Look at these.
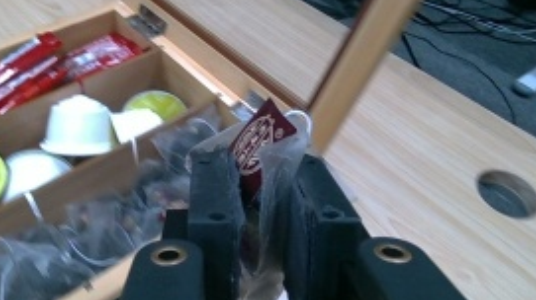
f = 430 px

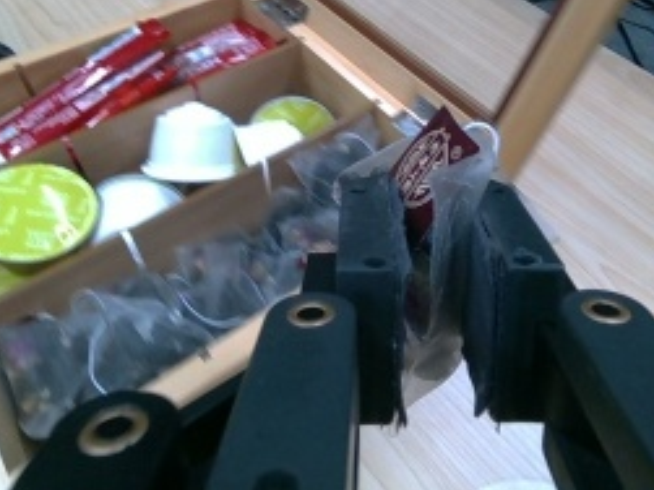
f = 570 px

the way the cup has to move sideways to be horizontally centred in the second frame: right.
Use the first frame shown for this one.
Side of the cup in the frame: left.
